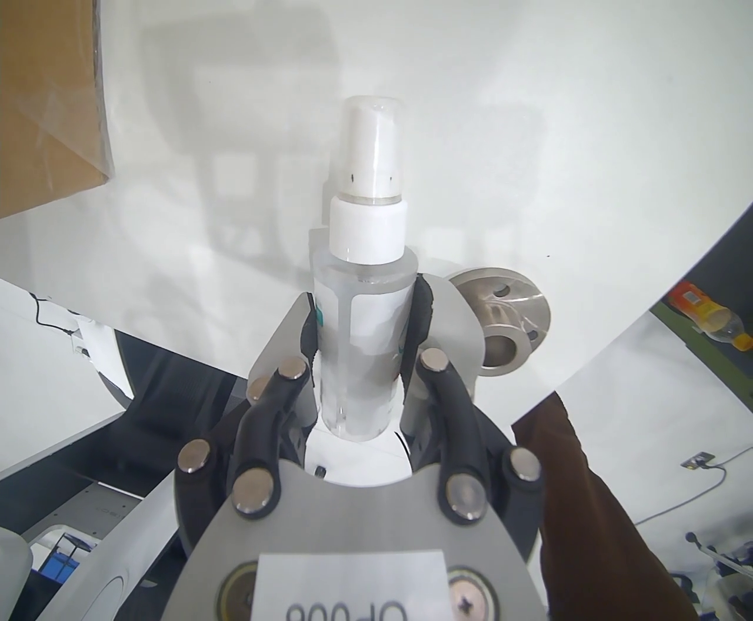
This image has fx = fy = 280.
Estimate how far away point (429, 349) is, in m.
0.089
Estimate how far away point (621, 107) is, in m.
0.082
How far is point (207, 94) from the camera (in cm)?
10.1
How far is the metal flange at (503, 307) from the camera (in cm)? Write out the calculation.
Physical size ≈ 4.4 cm
Opposite edges: (490, 267), (522, 364)
Size in pixels = √((522 − 490)² + (364 − 267)²) = 102 px
Distance from the camera = focal length × physical size ÷ size in pixels = 280 × 4.4 ÷ 102 = 12.1 cm
